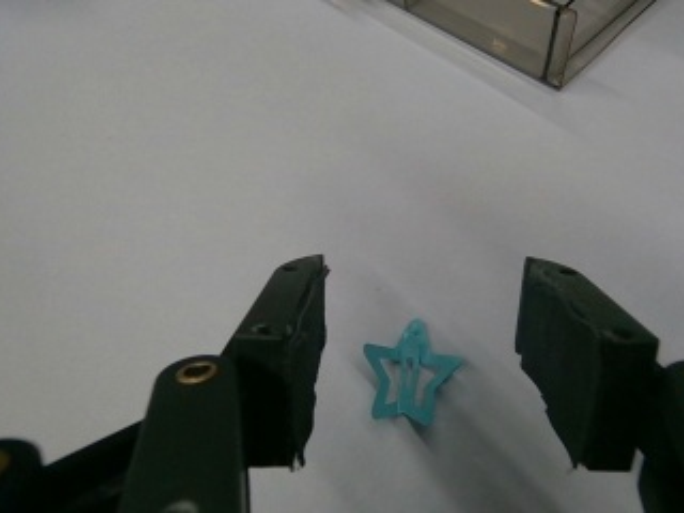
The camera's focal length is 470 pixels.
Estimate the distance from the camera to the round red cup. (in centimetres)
round red cup not visible
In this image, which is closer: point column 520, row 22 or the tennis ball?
no tennis ball visible
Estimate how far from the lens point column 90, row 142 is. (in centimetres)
roughly 19.8 cm
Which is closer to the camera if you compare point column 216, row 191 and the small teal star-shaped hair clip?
the small teal star-shaped hair clip
